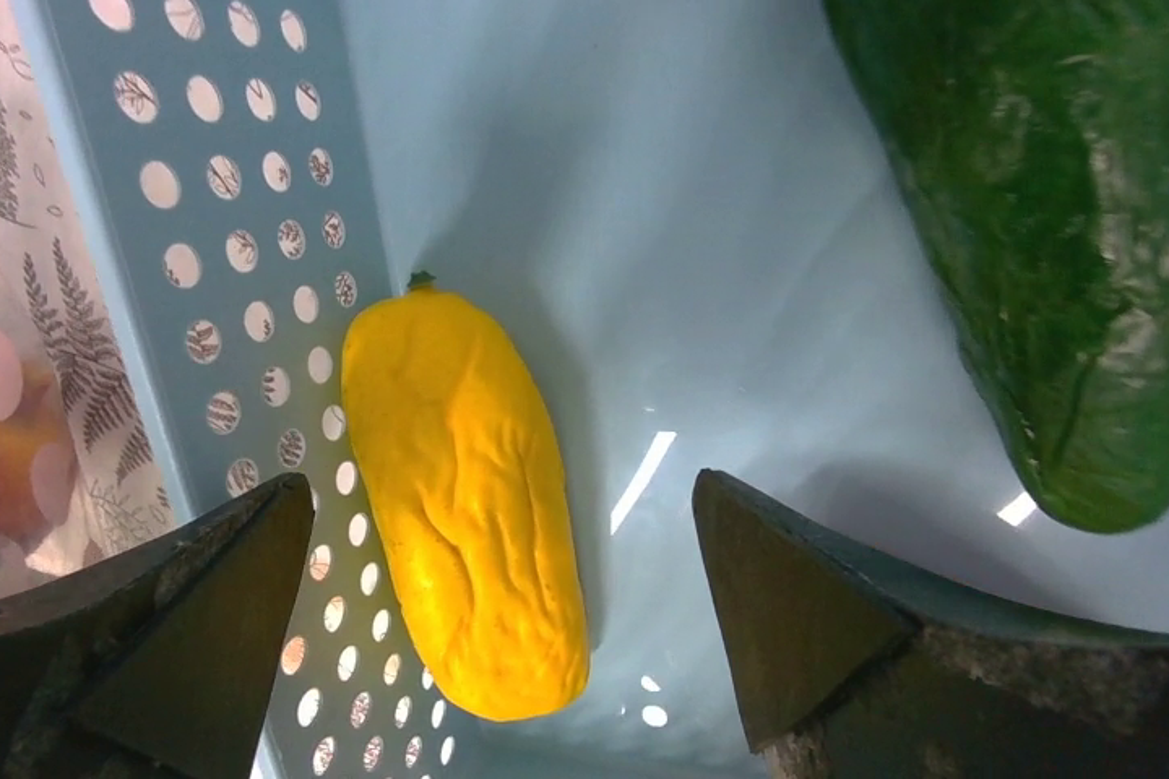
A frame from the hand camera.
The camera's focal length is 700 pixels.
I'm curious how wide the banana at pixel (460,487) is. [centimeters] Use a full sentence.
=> The span of the banana at pixel (460,487) from edge to edge is 4.7 centimeters.
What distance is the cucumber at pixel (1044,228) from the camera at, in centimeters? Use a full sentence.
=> The cucumber at pixel (1044,228) lies at roughly 10.9 centimeters from the camera.
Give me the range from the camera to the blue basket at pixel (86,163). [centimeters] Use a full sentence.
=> The depth of the blue basket at pixel (86,163) is 11.5 centimeters.
